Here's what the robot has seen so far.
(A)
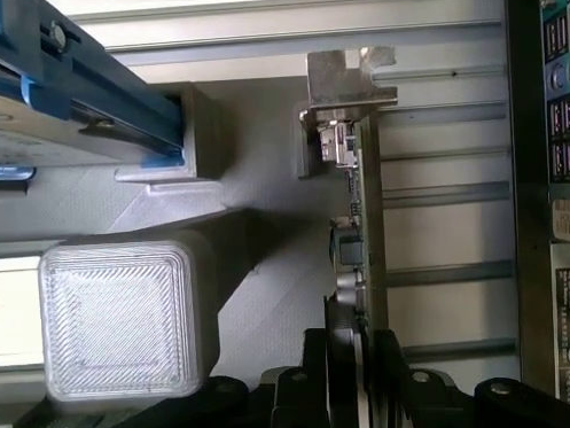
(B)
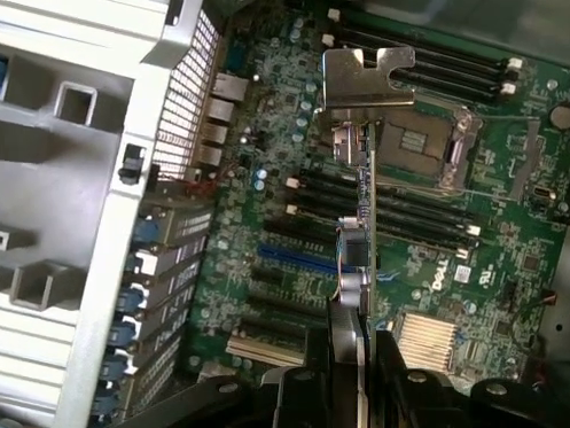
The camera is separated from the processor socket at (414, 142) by 35.6 cm.
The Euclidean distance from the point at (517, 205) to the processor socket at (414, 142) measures 9.9 cm.
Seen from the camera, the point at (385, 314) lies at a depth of 36.7 cm.
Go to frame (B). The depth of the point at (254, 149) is 36.8 cm.
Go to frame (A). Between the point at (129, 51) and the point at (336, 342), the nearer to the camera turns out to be the point at (336, 342).
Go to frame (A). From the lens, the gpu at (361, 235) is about 14.6 cm away.
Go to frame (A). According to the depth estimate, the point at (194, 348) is 8.1 cm from the camera.
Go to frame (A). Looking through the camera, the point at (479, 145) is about 21.5 cm away.
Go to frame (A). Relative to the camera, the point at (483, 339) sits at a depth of 21.9 cm.
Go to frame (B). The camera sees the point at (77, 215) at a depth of 40.0 cm.
